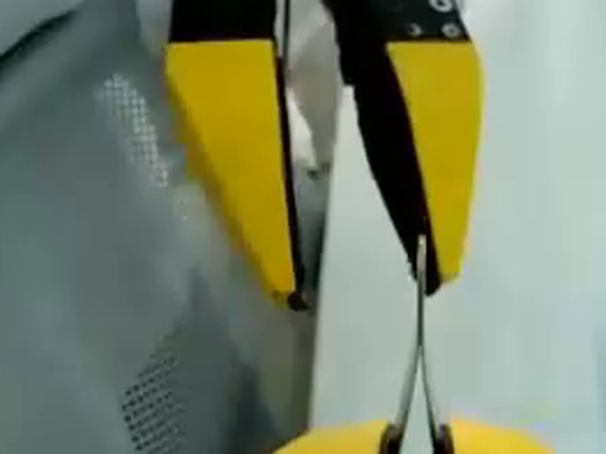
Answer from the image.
Which one's further back, point [344, 422] or point [190, 77]?
It would be point [344, 422].
Guess how far point [491, 187] is from the lens.
Depth: 0.270 m.
Give me the range from the camera to point [395, 402].
Roughly 0.196 m.
What's the distance to point [586, 395] from the camera position?
Close to 0.178 m.
Give me the range from the camera to point [167, 349].
About 0.193 m.
